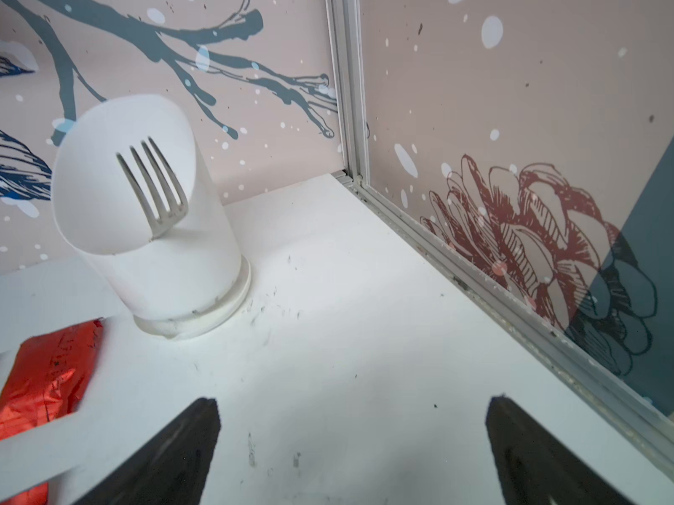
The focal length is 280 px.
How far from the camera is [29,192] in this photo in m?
0.42

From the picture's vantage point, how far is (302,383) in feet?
0.77

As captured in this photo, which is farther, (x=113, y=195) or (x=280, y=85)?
(x=280, y=85)

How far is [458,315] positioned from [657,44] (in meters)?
0.22

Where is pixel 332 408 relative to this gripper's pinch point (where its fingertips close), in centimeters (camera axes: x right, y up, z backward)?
(-0.7, -6.0, -12.0)

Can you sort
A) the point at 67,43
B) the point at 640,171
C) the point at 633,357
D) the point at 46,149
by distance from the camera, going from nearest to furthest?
the point at 640,171 → the point at 633,357 → the point at 67,43 → the point at 46,149

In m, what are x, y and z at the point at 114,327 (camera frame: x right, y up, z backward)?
(-0.230, -0.073, -0.305)

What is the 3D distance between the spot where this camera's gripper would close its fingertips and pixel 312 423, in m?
0.14

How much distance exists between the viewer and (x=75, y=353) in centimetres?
26.2

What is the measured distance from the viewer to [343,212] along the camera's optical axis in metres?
0.42

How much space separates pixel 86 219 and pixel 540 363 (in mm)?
391

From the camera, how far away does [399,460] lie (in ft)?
0.61

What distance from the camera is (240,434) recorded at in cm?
21.1

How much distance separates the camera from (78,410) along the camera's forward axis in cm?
24.1

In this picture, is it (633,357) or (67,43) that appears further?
(67,43)

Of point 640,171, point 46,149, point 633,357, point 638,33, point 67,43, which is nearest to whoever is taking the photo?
point 638,33

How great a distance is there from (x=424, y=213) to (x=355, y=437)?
32.6 centimetres

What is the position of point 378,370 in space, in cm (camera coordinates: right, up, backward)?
(3.5, -9.1, -23.3)

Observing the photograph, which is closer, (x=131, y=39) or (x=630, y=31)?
(x=630, y=31)

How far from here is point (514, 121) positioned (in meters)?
0.26

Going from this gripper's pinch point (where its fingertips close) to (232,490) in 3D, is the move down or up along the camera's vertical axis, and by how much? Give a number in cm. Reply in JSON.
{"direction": "down", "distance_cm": 9.3}

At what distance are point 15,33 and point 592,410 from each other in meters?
0.68

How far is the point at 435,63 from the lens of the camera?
1.050 ft

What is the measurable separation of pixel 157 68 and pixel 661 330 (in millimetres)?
629

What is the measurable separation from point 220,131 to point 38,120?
8.75 inches

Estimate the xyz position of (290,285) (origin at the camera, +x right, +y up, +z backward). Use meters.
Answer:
(-0.051, -0.034, -0.321)

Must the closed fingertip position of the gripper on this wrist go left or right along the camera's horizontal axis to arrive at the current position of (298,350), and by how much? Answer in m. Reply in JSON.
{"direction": "left", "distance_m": 0.039}
